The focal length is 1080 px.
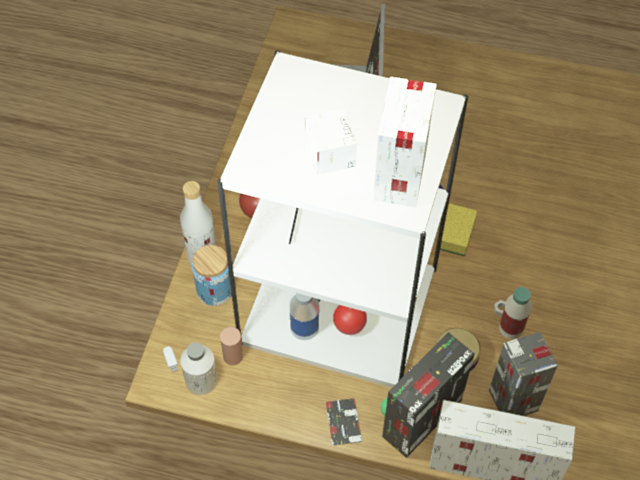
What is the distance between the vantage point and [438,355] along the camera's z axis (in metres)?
1.820

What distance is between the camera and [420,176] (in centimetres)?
151.4

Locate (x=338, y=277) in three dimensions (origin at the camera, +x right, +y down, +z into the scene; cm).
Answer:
(3.1, 6.3, 181.1)

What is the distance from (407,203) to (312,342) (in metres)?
0.537

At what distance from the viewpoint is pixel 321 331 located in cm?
204.3

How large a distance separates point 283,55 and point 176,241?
1.427 metres

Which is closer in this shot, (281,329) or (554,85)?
(281,329)

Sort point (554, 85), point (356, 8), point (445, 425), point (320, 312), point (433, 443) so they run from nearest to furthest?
point (445, 425), point (433, 443), point (320, 312), point (554, 85), point (356, 8)

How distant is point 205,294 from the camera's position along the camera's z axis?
6.734 ft

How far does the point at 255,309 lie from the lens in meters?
2.068

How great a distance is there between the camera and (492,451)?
1.794 metres

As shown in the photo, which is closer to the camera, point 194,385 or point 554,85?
point 194,385

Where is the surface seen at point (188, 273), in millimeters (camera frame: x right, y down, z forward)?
(-259, 66, 2130)

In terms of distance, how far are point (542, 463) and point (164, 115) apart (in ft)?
6.304

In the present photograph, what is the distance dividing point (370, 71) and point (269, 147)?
0.724 meters

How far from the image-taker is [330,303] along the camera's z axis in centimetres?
207.6

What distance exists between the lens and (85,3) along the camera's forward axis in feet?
11.807
